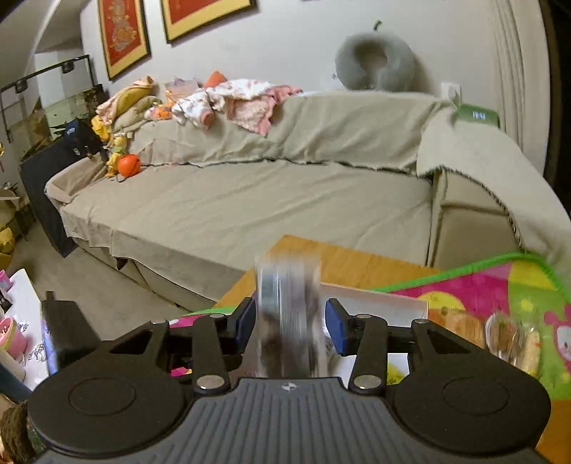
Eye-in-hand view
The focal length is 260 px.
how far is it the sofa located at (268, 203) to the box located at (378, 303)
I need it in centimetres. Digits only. 54.6
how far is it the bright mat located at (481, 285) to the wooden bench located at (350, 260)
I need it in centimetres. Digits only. 22.3
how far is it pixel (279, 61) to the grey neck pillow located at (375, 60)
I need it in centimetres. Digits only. 46.3
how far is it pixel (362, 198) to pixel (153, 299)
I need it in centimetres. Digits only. 100.6
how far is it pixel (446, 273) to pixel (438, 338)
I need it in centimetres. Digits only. 33.4
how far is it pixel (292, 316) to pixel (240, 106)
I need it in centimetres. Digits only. 113.3
